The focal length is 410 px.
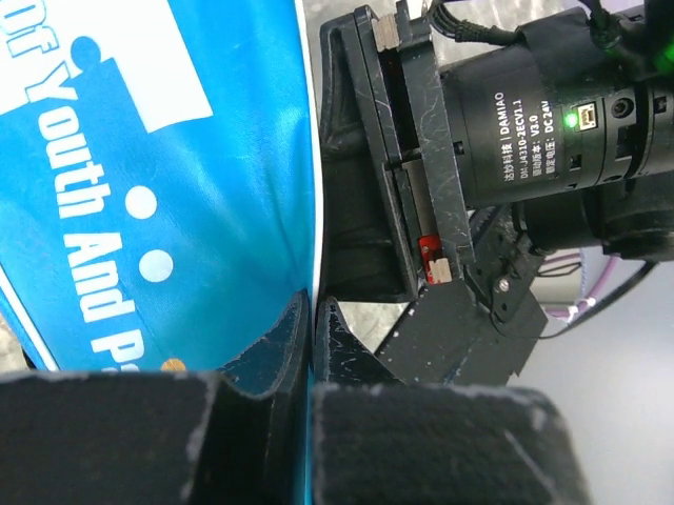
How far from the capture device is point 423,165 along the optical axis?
0.134 metres

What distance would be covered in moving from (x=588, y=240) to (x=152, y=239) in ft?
1.018

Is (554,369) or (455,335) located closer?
(455,335)

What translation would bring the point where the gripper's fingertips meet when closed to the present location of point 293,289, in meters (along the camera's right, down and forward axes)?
(-0.010, -0.005, 0.002)

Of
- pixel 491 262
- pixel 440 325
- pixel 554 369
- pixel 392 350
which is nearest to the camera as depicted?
pixel 392 350

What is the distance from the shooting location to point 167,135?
0.506 feet

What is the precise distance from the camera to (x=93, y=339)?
154mm

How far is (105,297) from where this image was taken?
154 mm

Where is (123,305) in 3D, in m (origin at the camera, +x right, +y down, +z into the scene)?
(-0.080, 0.019, 0.154)

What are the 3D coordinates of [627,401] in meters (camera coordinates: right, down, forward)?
(0.310, 0.156, 0.434)

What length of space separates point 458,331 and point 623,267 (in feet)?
0.883

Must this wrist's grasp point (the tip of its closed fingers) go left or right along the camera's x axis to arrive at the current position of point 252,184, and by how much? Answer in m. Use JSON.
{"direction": "left", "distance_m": 0.025}

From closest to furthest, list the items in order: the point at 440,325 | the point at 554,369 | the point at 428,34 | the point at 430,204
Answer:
the point at 428,34 → the point at 430,204 → the point at 440,325 → the point at 554,369

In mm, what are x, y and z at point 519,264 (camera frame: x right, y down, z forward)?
(157, 8, 351)

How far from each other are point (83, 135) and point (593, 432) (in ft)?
1.555

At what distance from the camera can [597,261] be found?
42.6 centimetres

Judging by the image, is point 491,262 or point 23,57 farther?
point 491,262

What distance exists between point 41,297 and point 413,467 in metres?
0.170

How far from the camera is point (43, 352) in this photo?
15.4cm

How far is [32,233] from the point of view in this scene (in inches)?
6.05

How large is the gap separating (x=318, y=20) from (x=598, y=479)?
47.4 centimetres

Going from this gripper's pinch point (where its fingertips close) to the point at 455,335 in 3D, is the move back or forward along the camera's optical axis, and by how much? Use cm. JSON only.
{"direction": "forward", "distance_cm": 16.3}

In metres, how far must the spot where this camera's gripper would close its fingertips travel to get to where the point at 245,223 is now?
0.041

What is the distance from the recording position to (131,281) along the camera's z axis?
155 millimetres

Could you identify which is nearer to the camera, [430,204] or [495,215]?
[430,204]

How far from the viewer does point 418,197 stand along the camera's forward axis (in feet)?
0.472

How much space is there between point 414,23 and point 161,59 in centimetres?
9.5
